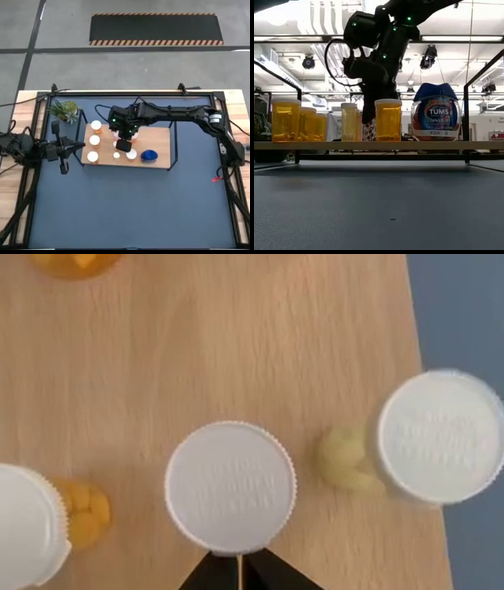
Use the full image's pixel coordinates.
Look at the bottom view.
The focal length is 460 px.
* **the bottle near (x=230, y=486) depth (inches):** 4
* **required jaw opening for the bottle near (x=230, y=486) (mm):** 27
